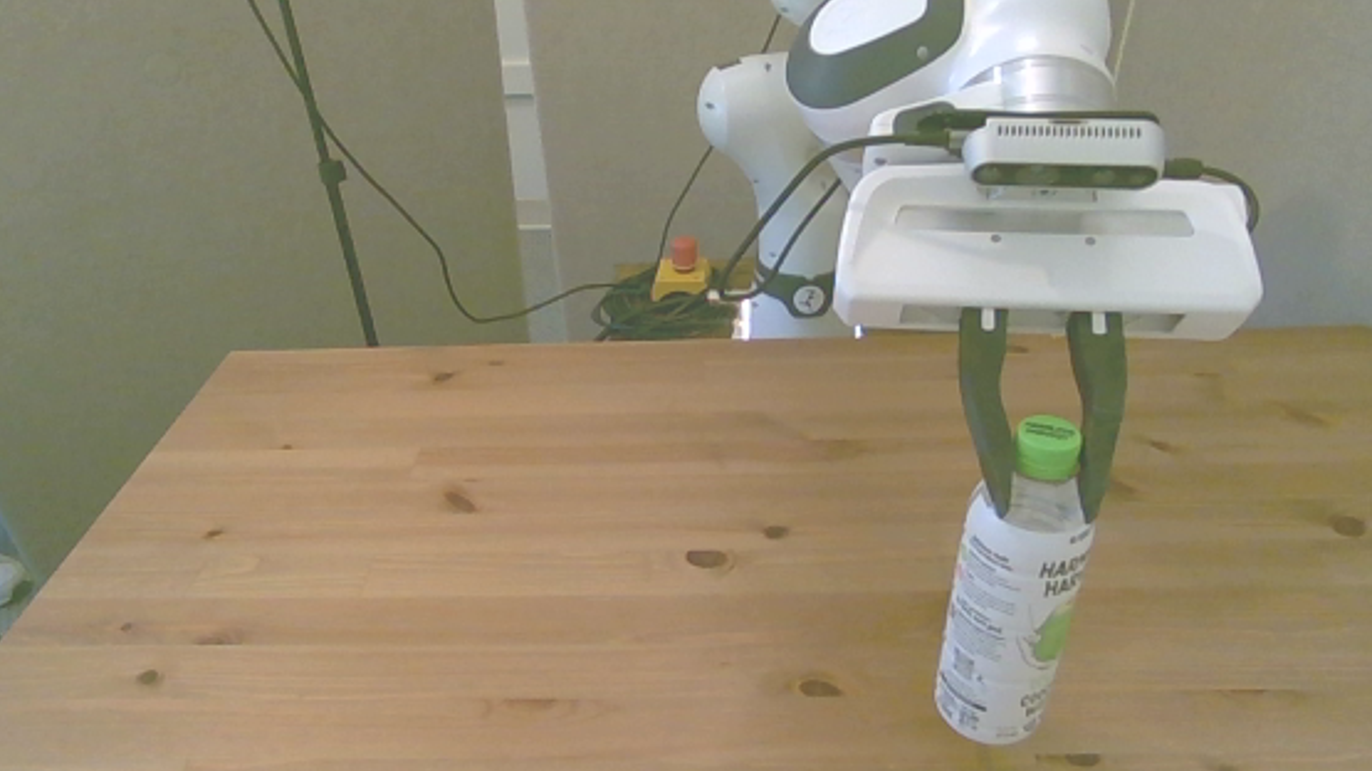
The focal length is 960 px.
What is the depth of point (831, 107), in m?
0.538
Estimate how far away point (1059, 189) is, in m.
0.467
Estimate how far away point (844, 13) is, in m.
0.533
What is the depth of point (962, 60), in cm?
50.6
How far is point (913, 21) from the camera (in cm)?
50.7
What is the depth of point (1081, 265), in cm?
46.1
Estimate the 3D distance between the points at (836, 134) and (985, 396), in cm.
19.3
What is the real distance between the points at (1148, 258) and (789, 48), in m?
0.231
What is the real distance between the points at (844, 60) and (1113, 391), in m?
0.226
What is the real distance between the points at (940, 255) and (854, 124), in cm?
11.4
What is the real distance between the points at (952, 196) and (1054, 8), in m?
0.111
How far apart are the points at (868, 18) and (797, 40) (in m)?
0.044
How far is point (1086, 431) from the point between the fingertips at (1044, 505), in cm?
3.9
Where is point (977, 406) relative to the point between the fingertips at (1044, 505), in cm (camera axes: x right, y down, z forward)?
-2.7, -4.5, 1.0
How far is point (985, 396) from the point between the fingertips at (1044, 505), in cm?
5.6
